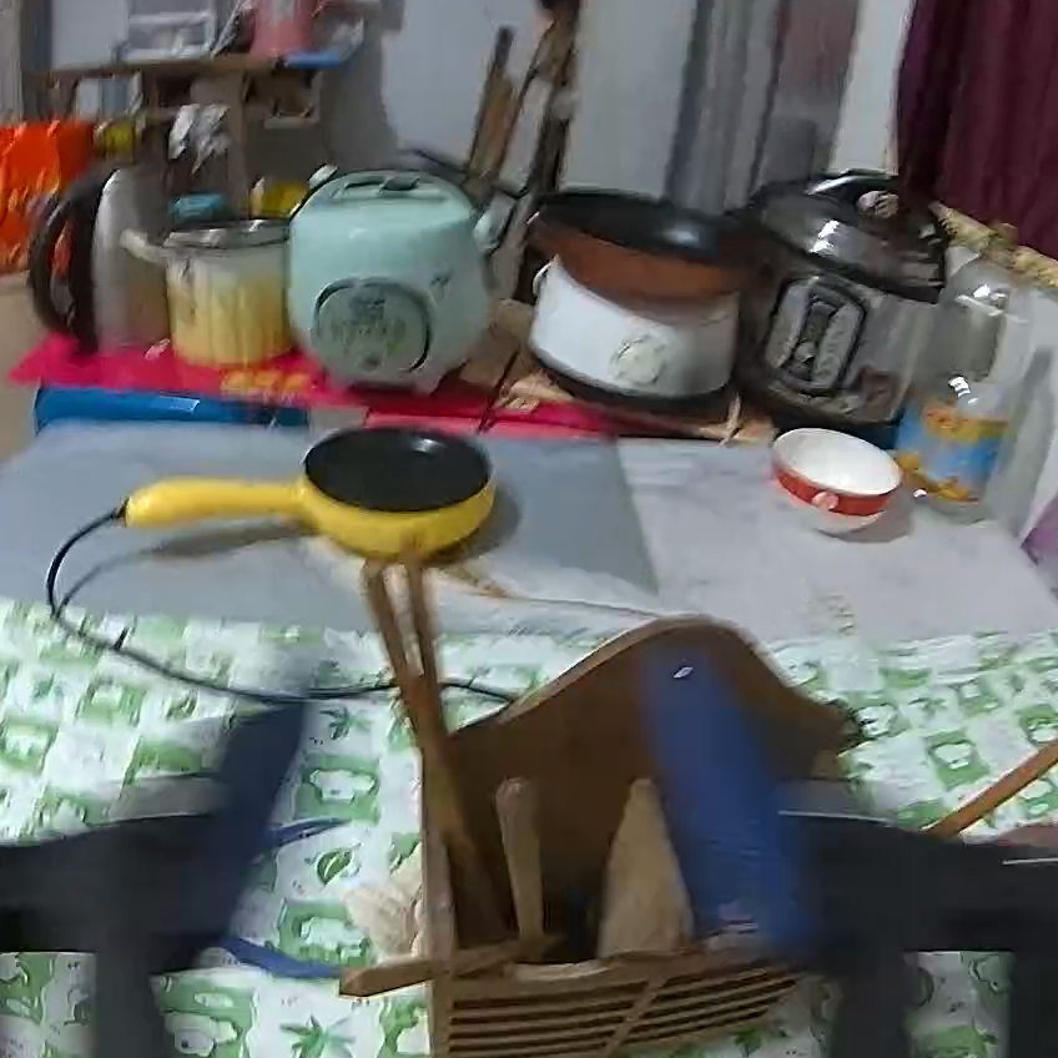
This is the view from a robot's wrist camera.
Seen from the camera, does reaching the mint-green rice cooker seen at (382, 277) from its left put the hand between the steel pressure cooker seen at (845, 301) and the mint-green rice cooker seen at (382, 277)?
No
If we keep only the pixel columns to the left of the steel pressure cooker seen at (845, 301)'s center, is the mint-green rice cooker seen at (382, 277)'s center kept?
Yes
